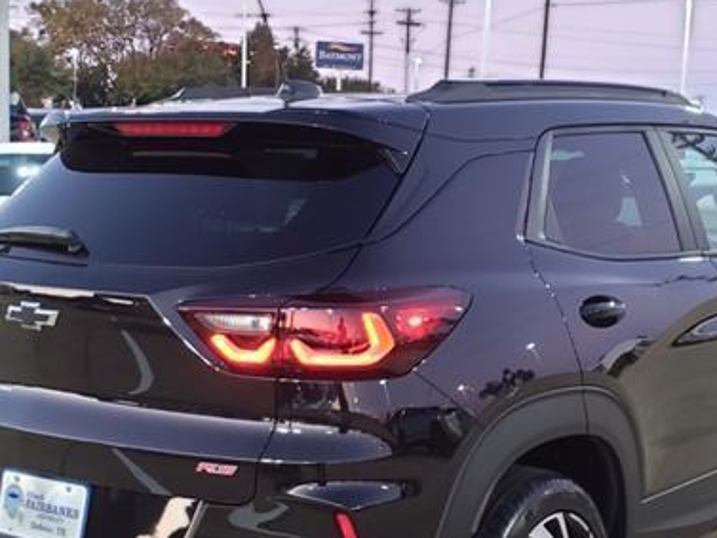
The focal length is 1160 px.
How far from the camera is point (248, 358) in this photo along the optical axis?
2589 mm

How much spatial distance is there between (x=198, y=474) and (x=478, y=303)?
2.56 feet

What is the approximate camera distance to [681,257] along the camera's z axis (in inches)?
144

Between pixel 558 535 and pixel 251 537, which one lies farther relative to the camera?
pixel 558 535

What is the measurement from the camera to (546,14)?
203 ft

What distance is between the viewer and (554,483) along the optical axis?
2981mm

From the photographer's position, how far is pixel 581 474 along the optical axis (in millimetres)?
3304

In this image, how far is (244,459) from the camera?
254cm

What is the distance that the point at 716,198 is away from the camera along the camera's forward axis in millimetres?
4017

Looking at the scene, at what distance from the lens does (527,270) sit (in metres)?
3.00

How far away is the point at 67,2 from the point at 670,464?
6026cm

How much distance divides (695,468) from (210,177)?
1778 mm

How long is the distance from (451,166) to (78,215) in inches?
39.6

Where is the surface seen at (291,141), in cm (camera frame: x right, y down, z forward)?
(-17, -32, 296)

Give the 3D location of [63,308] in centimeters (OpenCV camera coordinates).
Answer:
(-72, 10, 286)

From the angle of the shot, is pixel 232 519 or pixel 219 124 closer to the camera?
pixel 232 519

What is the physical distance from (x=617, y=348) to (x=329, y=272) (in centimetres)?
98

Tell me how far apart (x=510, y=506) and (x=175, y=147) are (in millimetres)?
1291

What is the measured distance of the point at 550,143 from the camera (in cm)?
331

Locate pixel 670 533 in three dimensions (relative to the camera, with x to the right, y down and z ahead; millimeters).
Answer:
(968, 819, 3534)

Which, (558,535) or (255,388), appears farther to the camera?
(558,535)
